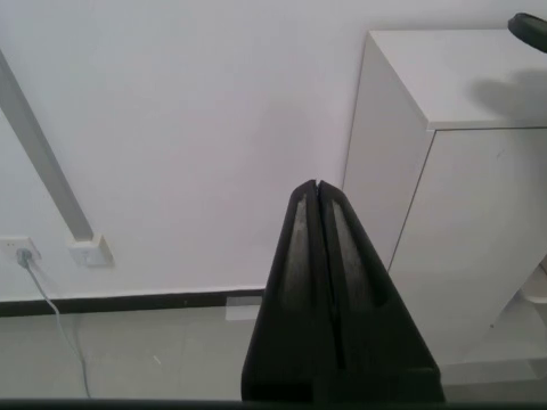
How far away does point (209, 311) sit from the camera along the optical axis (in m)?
1.126

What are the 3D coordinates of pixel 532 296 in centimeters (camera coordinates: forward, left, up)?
(72.6, -52.2, -18.4)

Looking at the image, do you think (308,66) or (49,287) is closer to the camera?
(308,66)

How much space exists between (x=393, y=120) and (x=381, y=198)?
5.03 inches

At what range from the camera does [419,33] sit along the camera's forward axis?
58.1 cm

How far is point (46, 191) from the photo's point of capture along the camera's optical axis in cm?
81.1

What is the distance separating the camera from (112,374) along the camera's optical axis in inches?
39.88

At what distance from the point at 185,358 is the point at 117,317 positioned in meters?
0.249

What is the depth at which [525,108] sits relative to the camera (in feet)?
1.323

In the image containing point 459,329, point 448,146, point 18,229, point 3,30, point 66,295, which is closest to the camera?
point 448,146

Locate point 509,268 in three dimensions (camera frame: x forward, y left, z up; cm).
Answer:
(59.2, -38.6, -10.3)

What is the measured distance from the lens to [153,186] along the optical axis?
81.5 centimetres

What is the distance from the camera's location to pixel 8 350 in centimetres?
106.0

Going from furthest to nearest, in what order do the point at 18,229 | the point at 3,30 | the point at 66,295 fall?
the point at 66,295
the point at 18,229
the point at 3,30

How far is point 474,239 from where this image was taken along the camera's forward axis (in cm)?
52.6

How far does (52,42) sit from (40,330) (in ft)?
2.797

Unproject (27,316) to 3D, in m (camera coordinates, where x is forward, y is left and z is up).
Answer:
(1.126, 0.726, -0.329)

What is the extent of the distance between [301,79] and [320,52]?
0.055m

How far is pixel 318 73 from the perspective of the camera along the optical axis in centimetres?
65.8

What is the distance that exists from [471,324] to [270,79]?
616 mm

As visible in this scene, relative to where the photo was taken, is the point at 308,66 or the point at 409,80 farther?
the point at 308,66

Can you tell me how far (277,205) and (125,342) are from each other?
609 millimetres

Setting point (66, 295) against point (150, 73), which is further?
point (66, 295)
